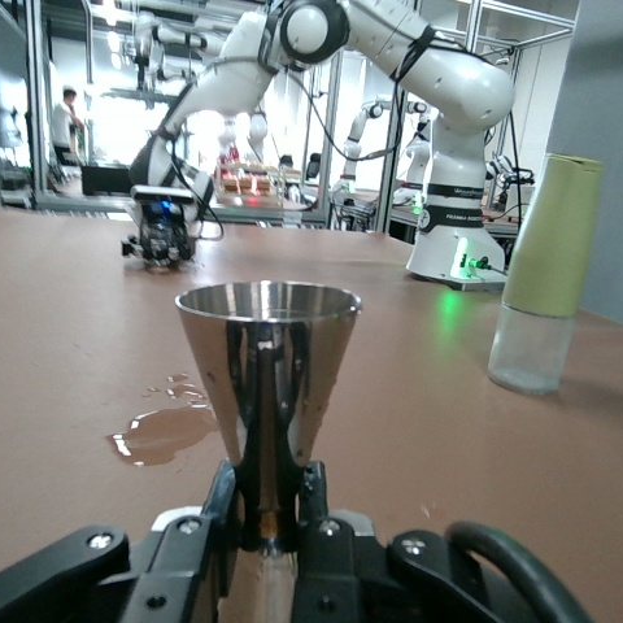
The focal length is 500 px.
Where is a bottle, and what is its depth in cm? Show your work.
Position in the image: (550, 256)
Opposite edges: (521, 391), (572, 156)
Size in pixels = √((572 - 521)² + (391 - 156)²) = 240 px
Actual size ≈ 23.2 cm
Depth = focal length × actual size / size in pixels = 500 × 23.2 / 240 = 48.3 cm
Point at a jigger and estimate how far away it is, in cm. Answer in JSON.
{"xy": [268, 340], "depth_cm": 11.5}
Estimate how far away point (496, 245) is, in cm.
102.9
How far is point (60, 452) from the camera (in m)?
0.340
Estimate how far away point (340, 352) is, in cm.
12.6
